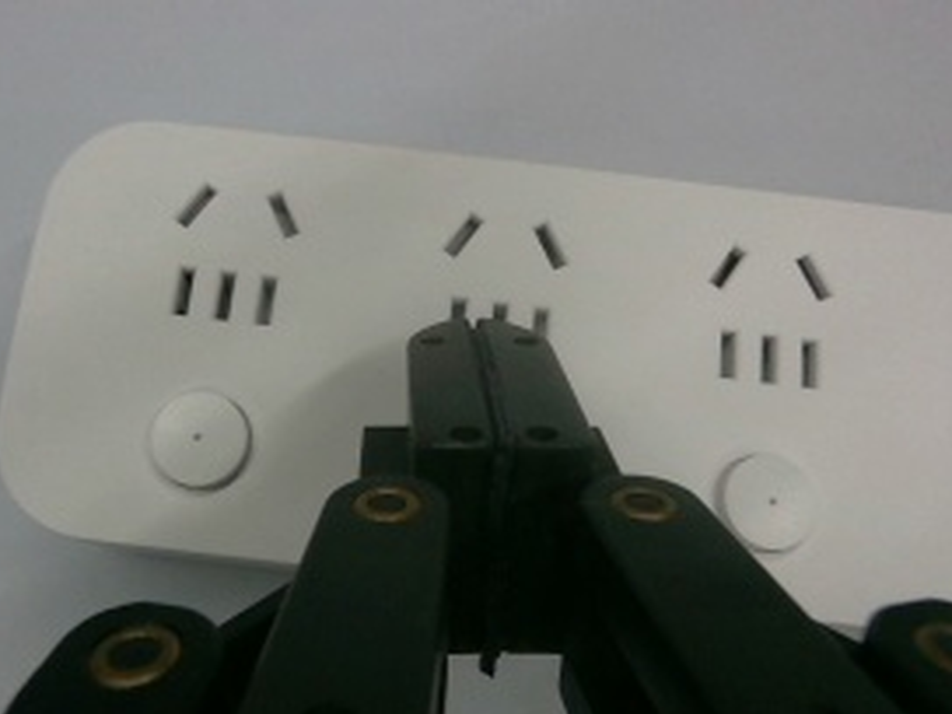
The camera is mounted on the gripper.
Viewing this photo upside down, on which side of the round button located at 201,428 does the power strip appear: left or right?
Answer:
Left
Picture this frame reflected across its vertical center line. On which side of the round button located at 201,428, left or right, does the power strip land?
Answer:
Left
